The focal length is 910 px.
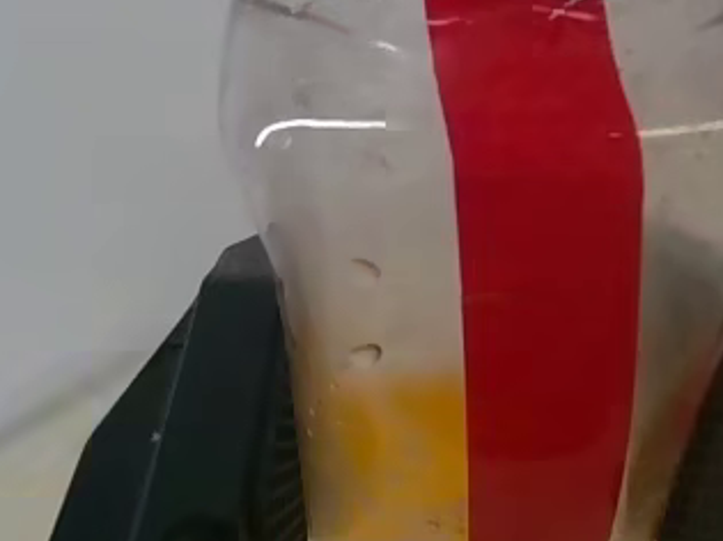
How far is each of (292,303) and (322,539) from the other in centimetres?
2.2

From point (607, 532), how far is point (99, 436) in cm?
4.0

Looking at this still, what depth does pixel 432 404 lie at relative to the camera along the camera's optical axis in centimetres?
6.6

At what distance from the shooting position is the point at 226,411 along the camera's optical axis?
67 mm

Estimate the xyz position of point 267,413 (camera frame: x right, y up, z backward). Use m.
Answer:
(-0.007, -0.010, -0.067)

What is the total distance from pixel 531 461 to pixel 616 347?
1.1 centimetres

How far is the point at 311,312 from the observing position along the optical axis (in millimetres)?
70

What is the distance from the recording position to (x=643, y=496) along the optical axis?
0.245ft

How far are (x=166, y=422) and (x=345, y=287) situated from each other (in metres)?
0.016

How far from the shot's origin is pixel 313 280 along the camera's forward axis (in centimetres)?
7.0

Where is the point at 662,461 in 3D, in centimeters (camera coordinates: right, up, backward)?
(2.4, -1.5, -7.3)

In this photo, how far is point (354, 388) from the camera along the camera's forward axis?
0.069 meters

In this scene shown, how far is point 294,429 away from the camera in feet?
0.240

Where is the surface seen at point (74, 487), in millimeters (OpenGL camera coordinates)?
(-20, -15, -65)

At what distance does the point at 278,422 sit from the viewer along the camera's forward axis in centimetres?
6.8

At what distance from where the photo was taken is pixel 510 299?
6.2 centimetres

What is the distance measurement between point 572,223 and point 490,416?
15 millimetres
